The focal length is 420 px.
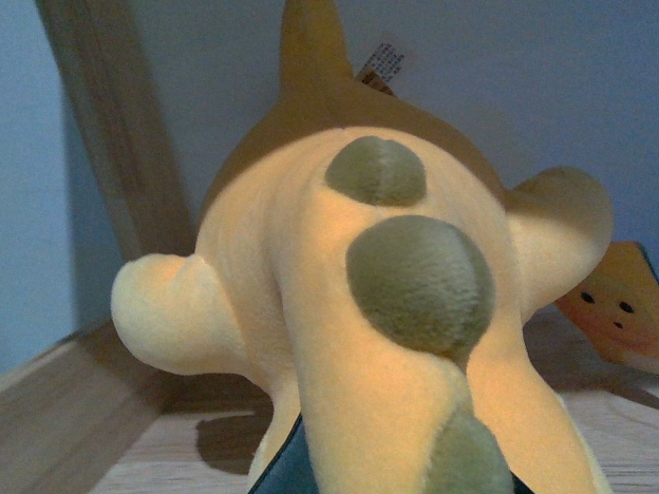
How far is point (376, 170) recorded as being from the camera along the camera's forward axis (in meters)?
0.078

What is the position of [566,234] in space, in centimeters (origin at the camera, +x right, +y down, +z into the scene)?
(8.8, -0.4, 15.6)

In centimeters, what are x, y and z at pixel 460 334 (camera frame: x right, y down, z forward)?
(1.9, 1.2, 5.9)

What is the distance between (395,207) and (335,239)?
13 millimetres

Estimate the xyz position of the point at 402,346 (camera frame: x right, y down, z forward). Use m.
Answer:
(0.011, 0.015, 0.063)

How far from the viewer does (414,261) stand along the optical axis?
0.062 m

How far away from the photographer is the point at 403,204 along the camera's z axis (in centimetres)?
7.8

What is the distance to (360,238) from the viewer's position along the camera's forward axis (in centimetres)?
7.1

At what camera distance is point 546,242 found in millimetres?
151

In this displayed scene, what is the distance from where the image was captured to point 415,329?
0.060 metres

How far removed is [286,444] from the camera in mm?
75

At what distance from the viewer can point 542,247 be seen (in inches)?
5.91

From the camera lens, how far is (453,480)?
5.4 centimetres
